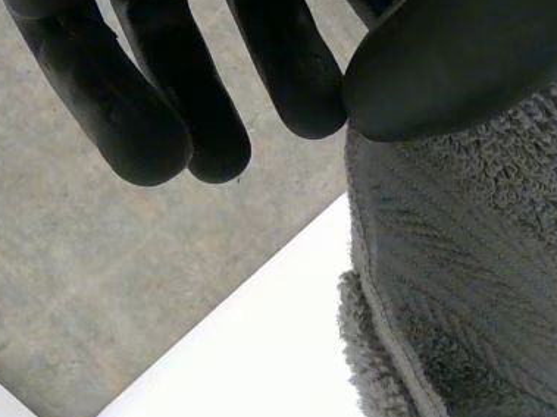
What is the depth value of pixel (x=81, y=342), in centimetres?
69.8 cm
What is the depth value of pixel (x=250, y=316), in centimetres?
62.2 cm
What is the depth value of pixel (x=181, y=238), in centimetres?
70.0 cm
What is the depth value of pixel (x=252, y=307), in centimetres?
64.0 cm
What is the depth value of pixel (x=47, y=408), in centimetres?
70.0 cm
